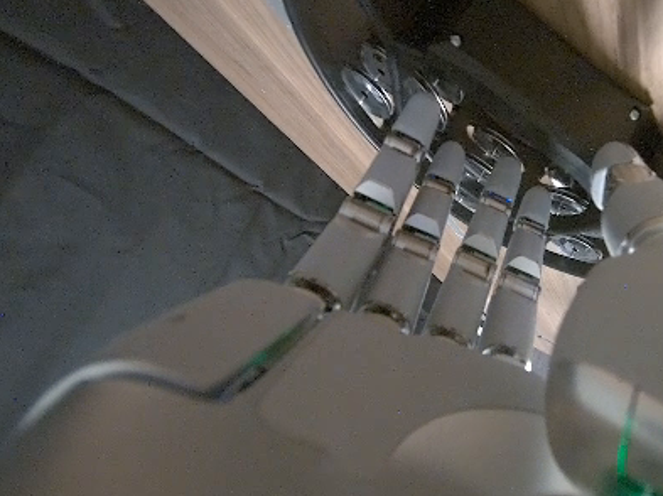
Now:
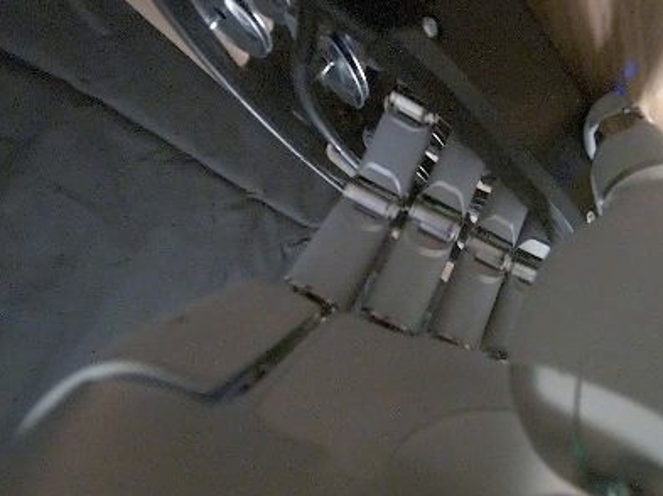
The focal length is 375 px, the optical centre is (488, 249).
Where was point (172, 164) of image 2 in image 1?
[178, 155]
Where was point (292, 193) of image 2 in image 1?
[292, 186]
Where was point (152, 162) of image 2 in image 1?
[158, 153]
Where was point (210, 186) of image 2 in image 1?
[213, 177]
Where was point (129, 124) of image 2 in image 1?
[136, 114]
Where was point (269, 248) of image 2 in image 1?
[269, 241]
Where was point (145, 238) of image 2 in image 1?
[150, 228]
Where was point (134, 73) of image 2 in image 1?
[142, 65]
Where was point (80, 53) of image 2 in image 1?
[91, 44]
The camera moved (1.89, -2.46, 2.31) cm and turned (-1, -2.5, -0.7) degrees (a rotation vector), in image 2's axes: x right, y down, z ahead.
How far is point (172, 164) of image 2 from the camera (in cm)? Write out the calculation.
Same point in image 1: (178, 155)
Lens distortion: small, but non-square pixels can throw off triangulation
Estimated depth ≈ 43.7 cm
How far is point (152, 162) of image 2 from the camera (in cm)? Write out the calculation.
Same point in image 1: (158, 153)
Lens distortion: small, but non-square pixels can throw off triangulation
Estimated depth ≈ 42.4 cm
